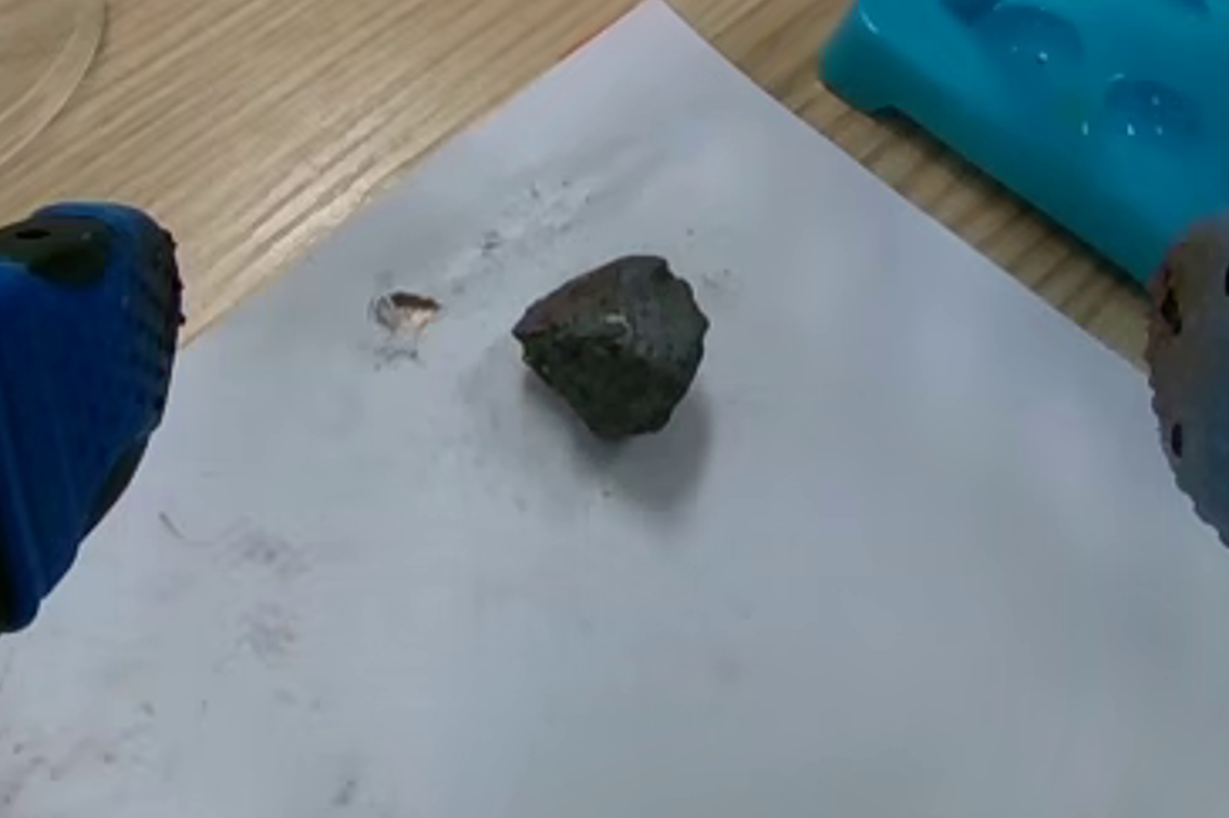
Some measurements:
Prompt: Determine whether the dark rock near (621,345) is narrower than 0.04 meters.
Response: yes

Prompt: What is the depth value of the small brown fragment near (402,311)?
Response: 0.199 meters

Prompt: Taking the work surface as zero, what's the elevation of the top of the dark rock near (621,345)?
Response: 0.019 meters

